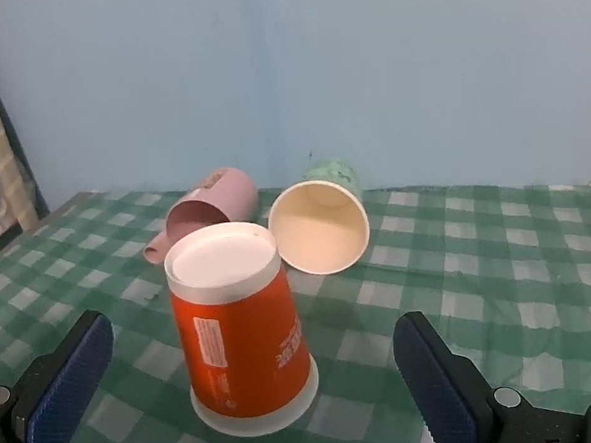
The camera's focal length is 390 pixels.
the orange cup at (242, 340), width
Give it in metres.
0.063 metres, roughly.
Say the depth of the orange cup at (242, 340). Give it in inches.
7.2 inches or so.
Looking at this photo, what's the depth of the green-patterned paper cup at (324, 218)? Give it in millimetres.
378 millimetres or so.
